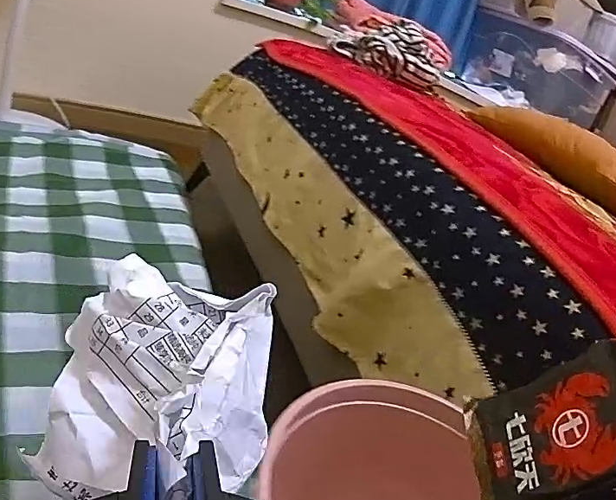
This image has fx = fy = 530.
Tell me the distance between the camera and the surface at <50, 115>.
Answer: around 137.6 cm
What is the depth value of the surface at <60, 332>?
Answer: around 27.1 cm
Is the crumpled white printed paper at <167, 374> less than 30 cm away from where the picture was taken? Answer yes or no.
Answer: yes
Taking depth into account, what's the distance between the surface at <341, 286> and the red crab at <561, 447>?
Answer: around 40.6 cm
